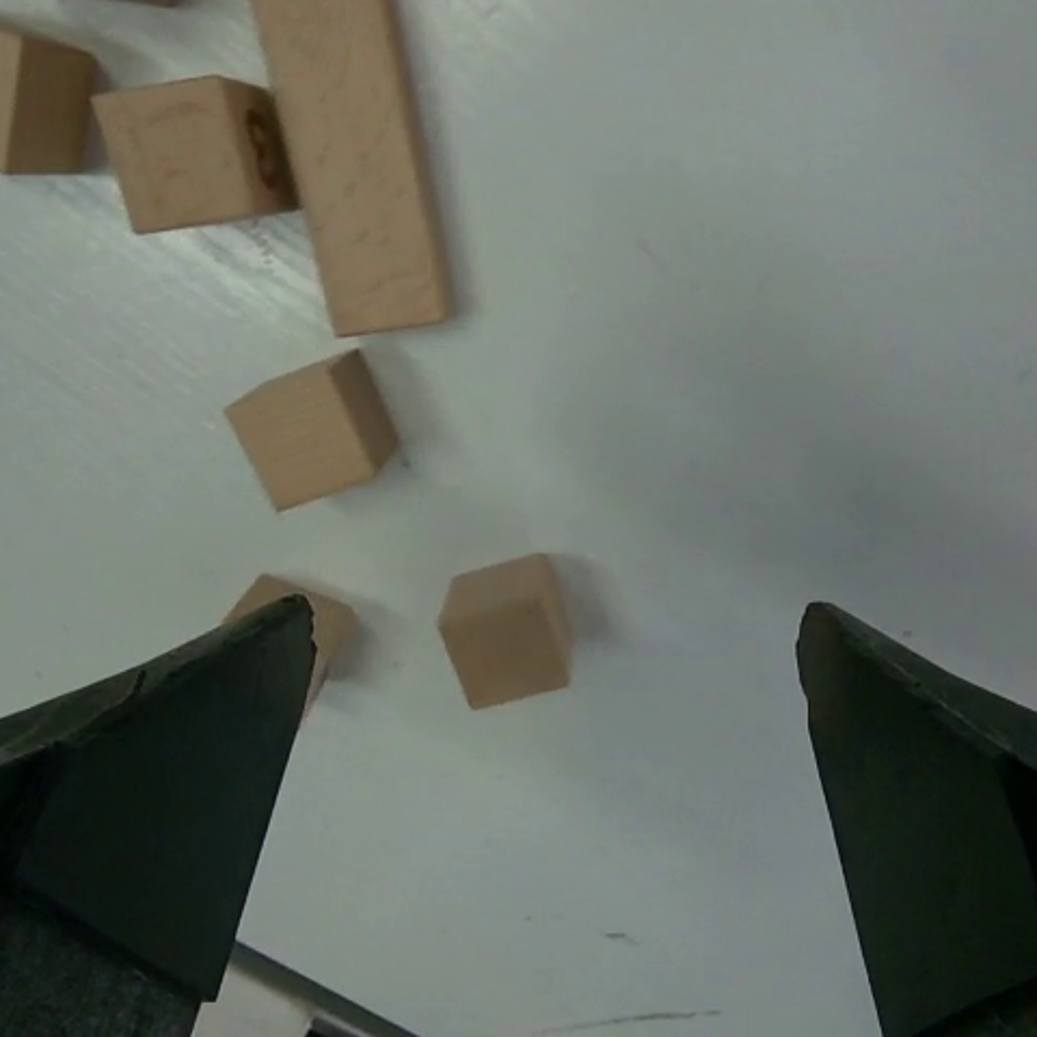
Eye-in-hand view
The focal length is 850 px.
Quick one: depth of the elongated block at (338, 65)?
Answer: 19.3 cm.
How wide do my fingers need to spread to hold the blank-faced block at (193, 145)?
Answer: 3.7 cm.
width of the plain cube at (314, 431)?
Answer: 3.9 cm.
